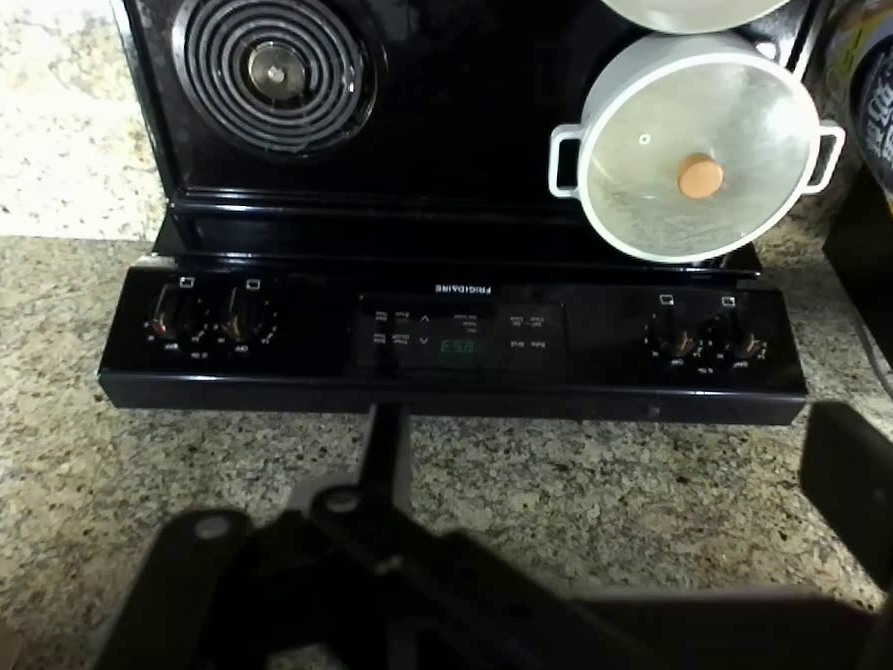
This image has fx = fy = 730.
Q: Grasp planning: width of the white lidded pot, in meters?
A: 0.252 metres.
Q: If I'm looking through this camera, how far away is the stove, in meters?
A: 0.818 metres.
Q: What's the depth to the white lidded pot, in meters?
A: 0.817 metres.
